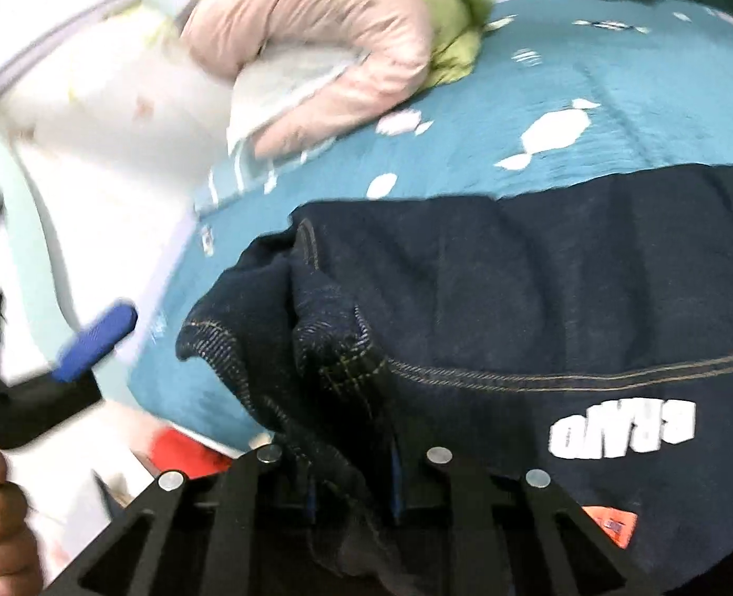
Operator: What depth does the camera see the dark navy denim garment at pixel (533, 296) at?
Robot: 197 millimetres
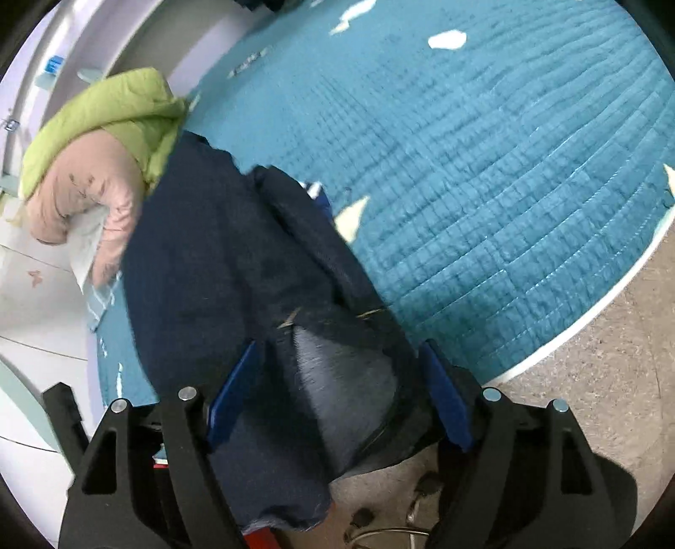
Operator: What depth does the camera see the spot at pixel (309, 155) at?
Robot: 210 millimetres
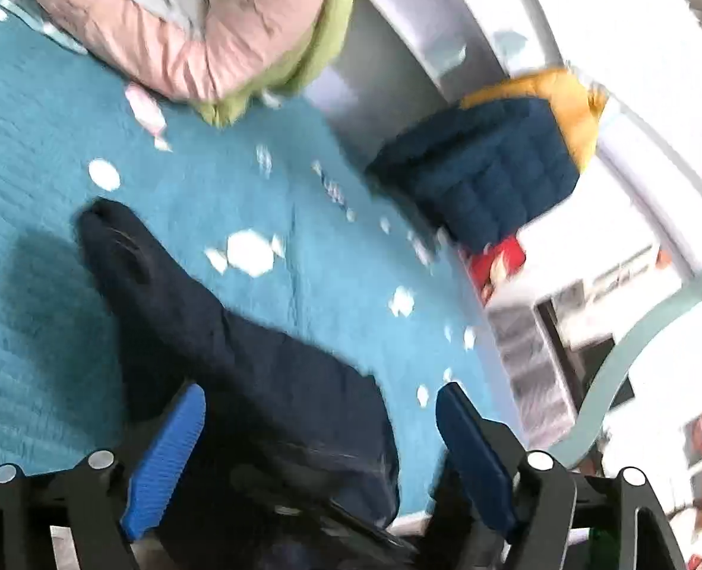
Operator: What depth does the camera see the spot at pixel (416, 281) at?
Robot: 1105 millimetres
